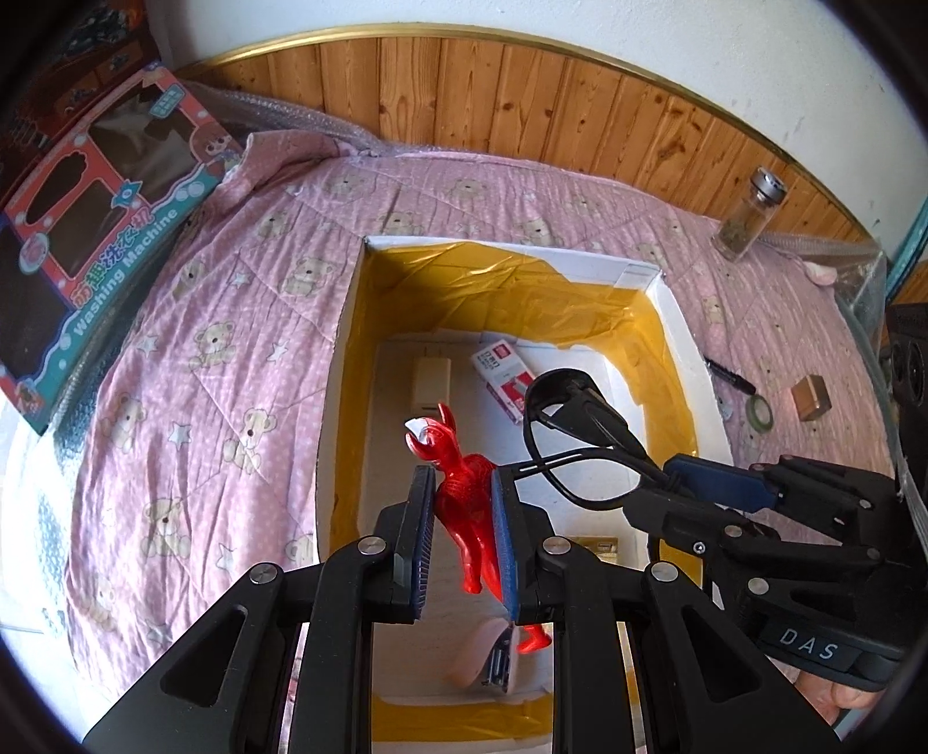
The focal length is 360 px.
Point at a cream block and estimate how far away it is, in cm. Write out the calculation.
Position in the image: (432, 377)
Edges: (412, 384), (449, 386)
Size in the image = √((449 - 412)² + (386 - 384)²) = 37 px
Real size ≈ 2.9 cm
Depth = focal length · real size / size in the image = 360 · 2.9 / 37 = 28.2 cm
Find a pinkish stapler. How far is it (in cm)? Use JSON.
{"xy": [484, 649], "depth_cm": 18.9}
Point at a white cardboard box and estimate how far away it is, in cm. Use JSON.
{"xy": [580, 261], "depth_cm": 23.4}
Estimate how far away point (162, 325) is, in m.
0.297
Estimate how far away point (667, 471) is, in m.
0.148
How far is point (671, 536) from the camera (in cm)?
10.7
